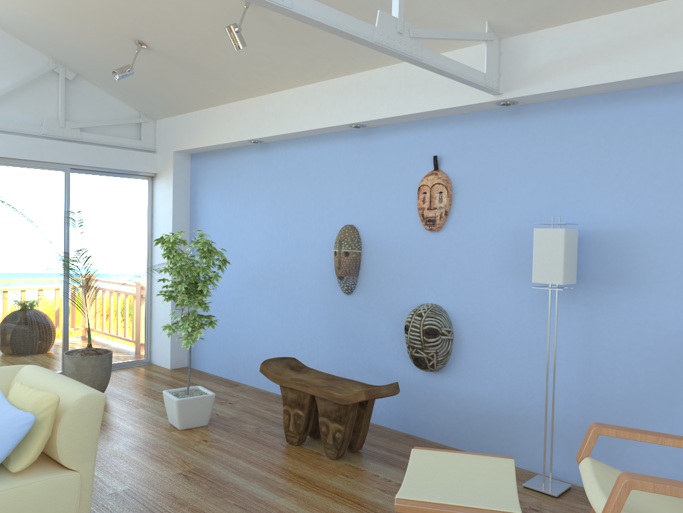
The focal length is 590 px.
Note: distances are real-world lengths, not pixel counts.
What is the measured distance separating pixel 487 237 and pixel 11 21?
4.29m

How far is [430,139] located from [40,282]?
3.79 m

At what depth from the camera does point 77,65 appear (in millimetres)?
5422

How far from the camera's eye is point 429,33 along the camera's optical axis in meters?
2.93

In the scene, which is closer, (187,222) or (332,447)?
(332,447)

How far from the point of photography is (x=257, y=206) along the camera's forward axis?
5334 mm

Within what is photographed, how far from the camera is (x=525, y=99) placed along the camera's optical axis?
11.3 ft

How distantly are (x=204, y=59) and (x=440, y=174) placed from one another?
2.13m

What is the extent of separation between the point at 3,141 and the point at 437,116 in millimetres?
3733

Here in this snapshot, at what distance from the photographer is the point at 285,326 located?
16.7ft

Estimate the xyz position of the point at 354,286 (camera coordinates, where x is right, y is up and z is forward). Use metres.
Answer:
(0.10, -0.23, 4.51)

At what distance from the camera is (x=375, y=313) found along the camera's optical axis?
439 cm

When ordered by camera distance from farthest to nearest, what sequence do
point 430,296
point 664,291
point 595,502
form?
point 430,296, point 664,291, point 595,502

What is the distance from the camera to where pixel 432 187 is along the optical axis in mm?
3958

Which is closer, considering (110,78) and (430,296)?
(430,296)

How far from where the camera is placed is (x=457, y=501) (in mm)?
2163

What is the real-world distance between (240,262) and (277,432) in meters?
1.87

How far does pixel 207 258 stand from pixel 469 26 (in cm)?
233

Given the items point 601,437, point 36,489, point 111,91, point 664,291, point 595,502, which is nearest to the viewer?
point 595,502

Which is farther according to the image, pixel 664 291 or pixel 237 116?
pixel 237 116

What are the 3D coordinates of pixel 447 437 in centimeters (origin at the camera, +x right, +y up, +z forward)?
(71, -121, 396)

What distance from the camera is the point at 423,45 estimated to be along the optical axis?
12.2 feet

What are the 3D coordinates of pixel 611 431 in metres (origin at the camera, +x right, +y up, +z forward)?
(1.13, -0.73, 2.47)
